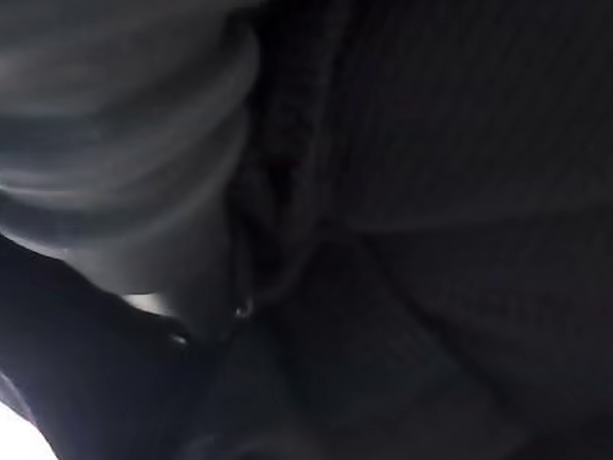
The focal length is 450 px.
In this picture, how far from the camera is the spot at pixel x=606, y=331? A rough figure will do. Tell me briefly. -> Seen from the camera, the spot at pixel x=606, y=331 lies at a depth of 0.07 meters.
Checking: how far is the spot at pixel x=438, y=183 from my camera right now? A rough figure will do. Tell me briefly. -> The spot at pixel x=438, y=183 appears at a camera distance of 0.06 meters.
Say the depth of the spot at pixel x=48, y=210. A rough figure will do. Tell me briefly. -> The spot at pixel x=48, y=210 has a depth from the camera of 0.06 meters.
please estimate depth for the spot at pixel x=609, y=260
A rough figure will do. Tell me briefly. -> The estimated depth of the spot at pixel x=609, y=260 from the camera is 0.07 meters.
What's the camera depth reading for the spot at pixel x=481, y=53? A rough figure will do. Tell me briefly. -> Relative to the camera, the spot at pixel x=481, y=53 sits at a depth of 0.06 meters.
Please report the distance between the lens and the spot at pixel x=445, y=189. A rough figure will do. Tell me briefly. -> Seen from the camera, the spot at pixel x=445, y=189 lies at a depth of 0.06 meters.
